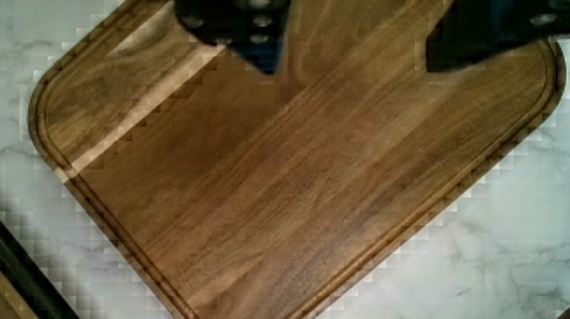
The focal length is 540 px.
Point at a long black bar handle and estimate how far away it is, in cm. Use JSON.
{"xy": [23, 272], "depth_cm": 38.3}
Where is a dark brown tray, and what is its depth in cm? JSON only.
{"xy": [288, 192], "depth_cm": 45.3}
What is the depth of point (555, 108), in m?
0.454
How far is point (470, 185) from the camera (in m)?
0.448
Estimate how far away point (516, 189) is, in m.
0.453
